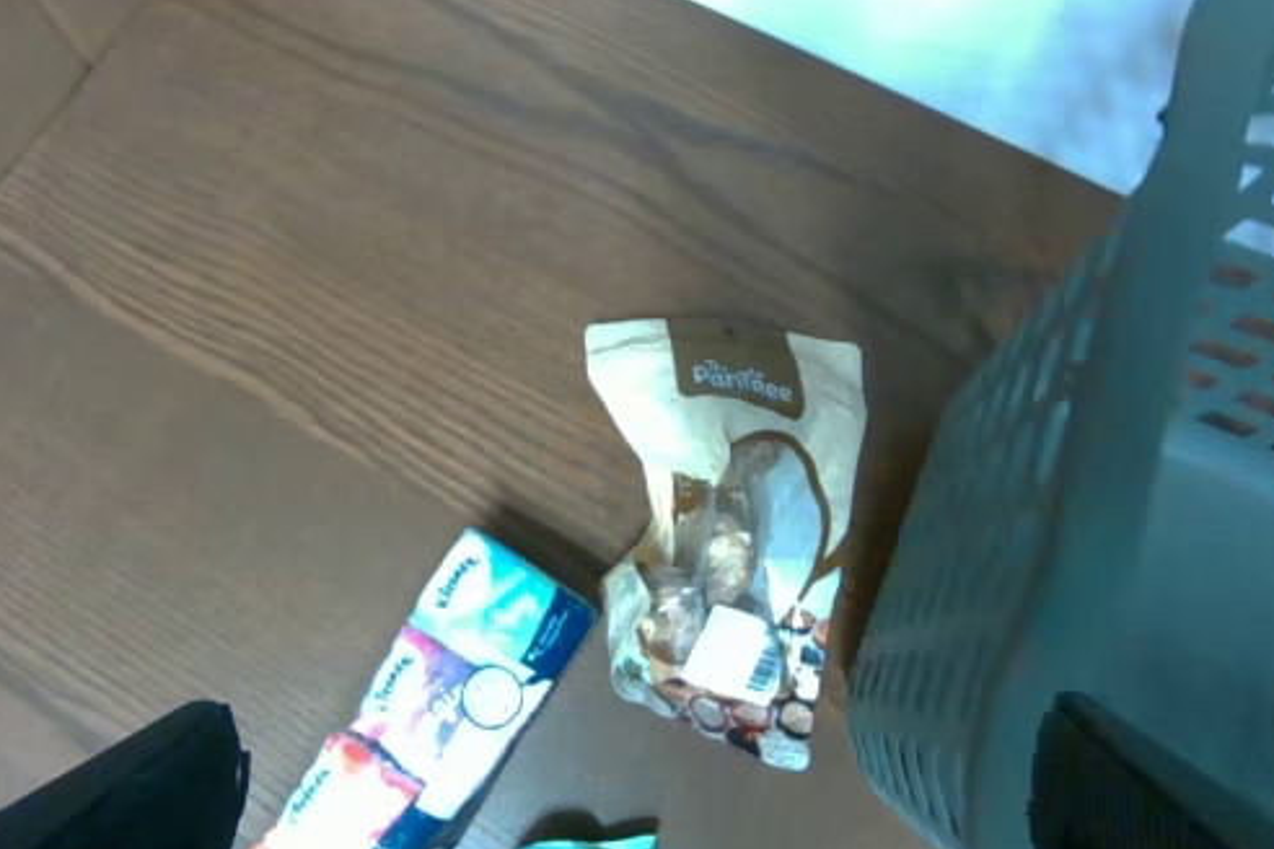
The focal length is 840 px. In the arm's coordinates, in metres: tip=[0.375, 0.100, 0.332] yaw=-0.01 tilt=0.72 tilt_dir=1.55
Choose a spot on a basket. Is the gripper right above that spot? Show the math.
Basket: at (1215, 643)
Spot straight below the gripper: (566, 698)
Error right in the image: about 0.312 m
Error up in the image: about 0.027 m
Image right, in the arm's axes = (cos(yaw), sin(yaw)) = (cos(-0.01), sin(-0.01)) = (1.000, -0.010)
Image up, in the arm's axes = (-sin(yaw), cos(yaw)) = (0.010, 1.000)
Move = error right * image right + error up * image up = 0.312 * (1.000, -0.010) + 0.027 * (0.010, 1.000) = (0.312, 0.024) m
Goal = tip + move = (0.375, 0.100) + (0.312, 0.024) = (0.687, 0.124) m
Distance to move = sqrt(0.312^2 + 0.024^2) = 0.313 m
Lined up (within 0.02 m)? 0.313 >= 0.02, so no
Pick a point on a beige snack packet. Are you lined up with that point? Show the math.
Beige snack packet: at (731, 397)
Spot straight below the gripper: (566, 698)
Error right in the image: about 0.081 m
Error up in the image: about 0.145 m
Image right, in the arm's axes = (cos(yaw), sin(yaw)) = (cos(-0.01), sin(-0.01)) = (1.000, -0.010)
Image up, in the arm's axes = (-sin(yaw), cos(yaw)) = (0.010, 1.000)
Move = error right * image right + error up * image up = 0.081 * (1.000, -0.010) + 0.145 * (0.010, 1.000) = (0.082, 0.144) m
Goal = tip + move = (0.375, 0.100) + (0.082, 0.144) = (0.457, 0.244) m
Distance to move = sqrt(0.082^2 + 0.144^2) = 0.166 m
Lined up (within 0.02 m)? 0.166 >= 0.02, so no
